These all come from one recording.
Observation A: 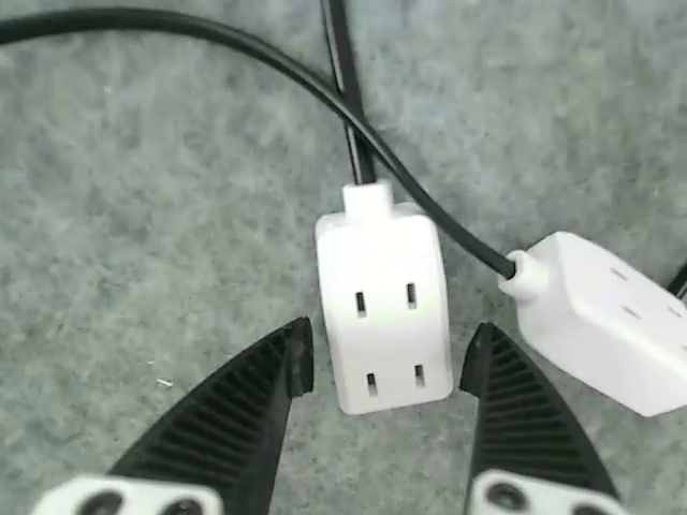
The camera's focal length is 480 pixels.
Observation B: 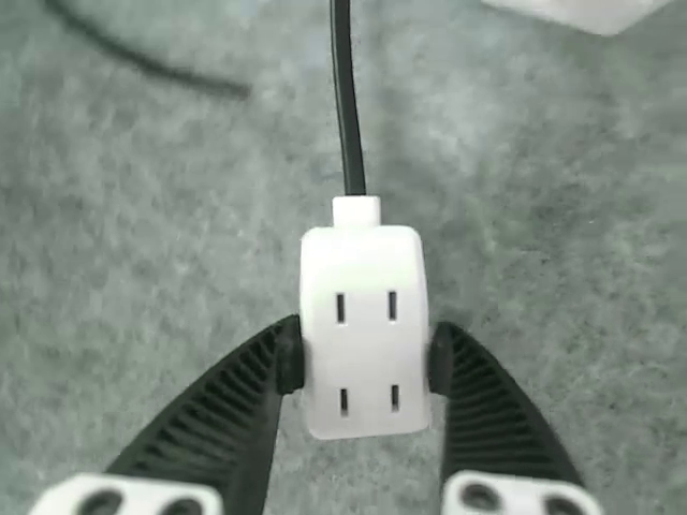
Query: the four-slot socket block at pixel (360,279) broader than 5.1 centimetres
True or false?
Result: false
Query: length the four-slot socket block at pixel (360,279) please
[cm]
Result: Estimated 6.0 centimetres.
